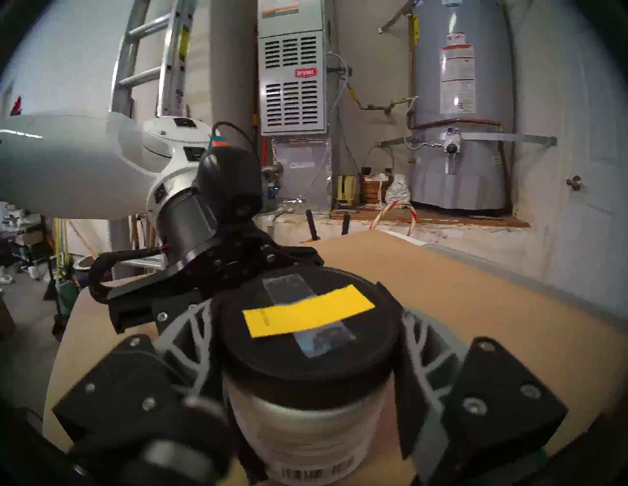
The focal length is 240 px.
Which is the far one, pixel <301, 450> or pixel <520, 186>?
Answer: Pixel <520, 186>
What is the Euclidean distance between the black lid near <316, 343> and the yellow tape strip near <307, 316>? (Unit: inches)
Answer: Around 0.6 inches
Camera-to-pixel <530, 109> range? (Unit: inches)
Answer: Around 41.1 inches
